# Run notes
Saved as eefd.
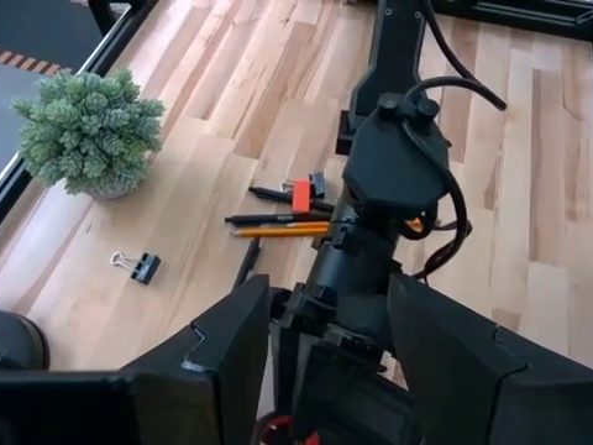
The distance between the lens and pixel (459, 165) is 53 centimetres.
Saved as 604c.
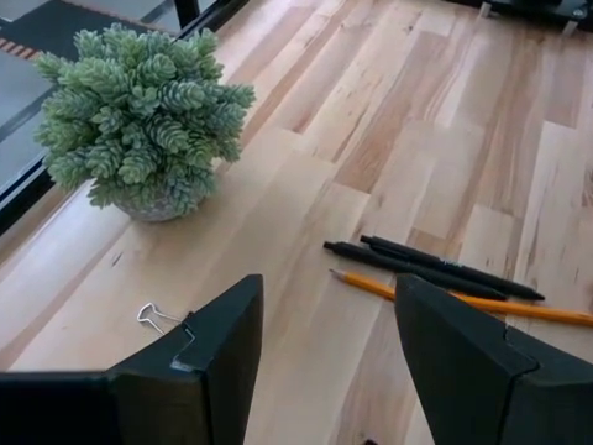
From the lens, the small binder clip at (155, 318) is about 30 centimetres away.
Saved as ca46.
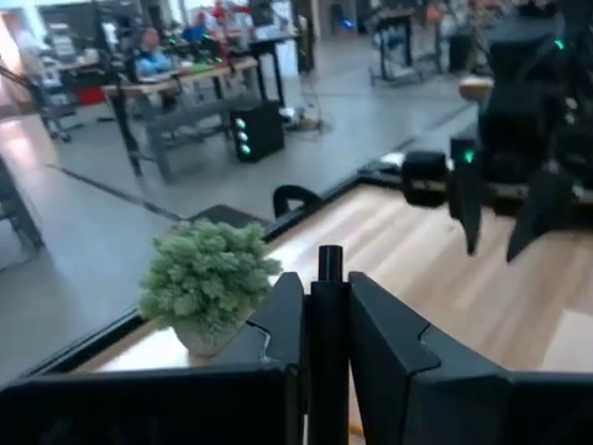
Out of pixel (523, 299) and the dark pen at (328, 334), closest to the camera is the dark pen at (328, 334).
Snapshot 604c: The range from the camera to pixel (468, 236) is 34 centimetres.
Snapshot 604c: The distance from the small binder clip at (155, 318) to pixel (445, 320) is 27 centimetres.
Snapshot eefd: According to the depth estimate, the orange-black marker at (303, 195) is 49 centimetres from the camera.
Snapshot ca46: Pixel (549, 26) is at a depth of 32 centimetres.
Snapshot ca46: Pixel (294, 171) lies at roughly 344 centimetres from the camera.
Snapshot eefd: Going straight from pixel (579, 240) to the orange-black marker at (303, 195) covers 34 centimetres.
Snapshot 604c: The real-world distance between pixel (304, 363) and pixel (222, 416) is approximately 22 centimetres.
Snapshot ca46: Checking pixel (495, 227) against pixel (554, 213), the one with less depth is pixel (554, 213).
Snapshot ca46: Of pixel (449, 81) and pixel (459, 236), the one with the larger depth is pixel (449, 81).
